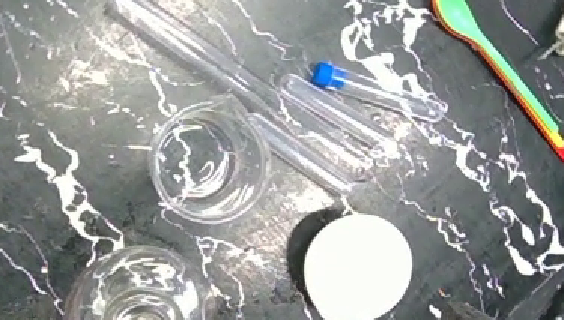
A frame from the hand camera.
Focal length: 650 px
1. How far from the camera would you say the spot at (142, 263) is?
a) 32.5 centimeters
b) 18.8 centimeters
a
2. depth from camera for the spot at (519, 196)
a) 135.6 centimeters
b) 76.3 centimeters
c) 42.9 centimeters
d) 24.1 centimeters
c
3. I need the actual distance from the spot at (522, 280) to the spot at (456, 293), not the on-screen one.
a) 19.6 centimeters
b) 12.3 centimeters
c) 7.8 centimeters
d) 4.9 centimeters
d
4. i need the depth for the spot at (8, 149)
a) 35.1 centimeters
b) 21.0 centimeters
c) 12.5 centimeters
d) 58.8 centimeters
a
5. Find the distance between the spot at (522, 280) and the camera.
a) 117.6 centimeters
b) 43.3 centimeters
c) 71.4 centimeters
b
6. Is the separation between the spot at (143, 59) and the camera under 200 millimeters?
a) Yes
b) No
b
